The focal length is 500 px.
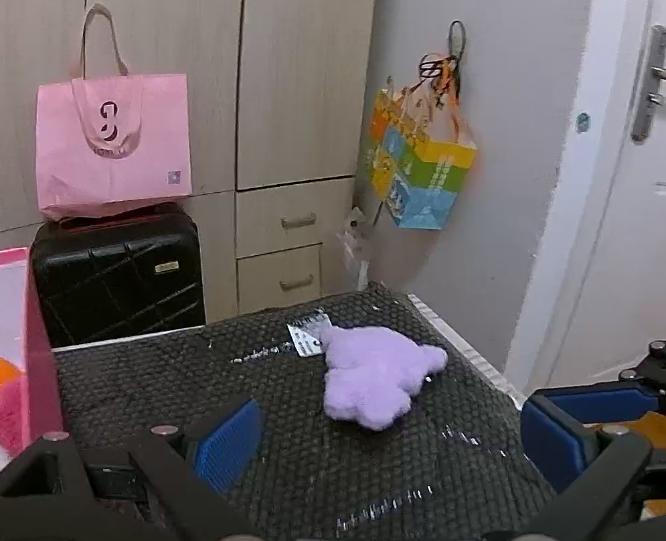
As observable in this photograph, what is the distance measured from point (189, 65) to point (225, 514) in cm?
108.6

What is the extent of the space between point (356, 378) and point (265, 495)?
104mm

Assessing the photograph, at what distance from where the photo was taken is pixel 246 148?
1.159 meters

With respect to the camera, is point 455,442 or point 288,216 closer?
point 455,442

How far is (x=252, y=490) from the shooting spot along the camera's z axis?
0.973 feet

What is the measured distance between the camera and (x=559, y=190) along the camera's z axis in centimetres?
76.2

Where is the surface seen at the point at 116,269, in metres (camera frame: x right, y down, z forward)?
(-0.410, -0.005, 0.885)

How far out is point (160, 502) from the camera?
0.250 feet

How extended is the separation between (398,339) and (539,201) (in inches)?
20.74

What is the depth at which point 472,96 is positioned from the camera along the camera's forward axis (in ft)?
2.990

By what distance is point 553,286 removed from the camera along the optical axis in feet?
2.845

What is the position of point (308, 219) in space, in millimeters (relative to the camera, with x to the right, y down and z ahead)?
(-66, -136, 1346)

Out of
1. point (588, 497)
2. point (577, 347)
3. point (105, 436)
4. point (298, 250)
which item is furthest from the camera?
point (298, 250)

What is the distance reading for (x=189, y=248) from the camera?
94.9 cm

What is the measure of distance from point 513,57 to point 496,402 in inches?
26.11

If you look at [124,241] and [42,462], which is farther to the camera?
[124,241]

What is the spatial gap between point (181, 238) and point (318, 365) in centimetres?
61.8

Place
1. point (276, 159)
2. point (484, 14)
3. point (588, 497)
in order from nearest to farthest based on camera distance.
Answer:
point (588, 497)
point (484, 14)
point (276, 159)

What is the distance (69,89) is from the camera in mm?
840

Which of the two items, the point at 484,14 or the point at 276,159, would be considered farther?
the point at 276,159

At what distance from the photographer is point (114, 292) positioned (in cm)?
89.8

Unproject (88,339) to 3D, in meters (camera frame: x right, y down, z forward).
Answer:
(-0.491, 0.131, 0.906)

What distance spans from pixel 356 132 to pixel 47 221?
31.51 inches
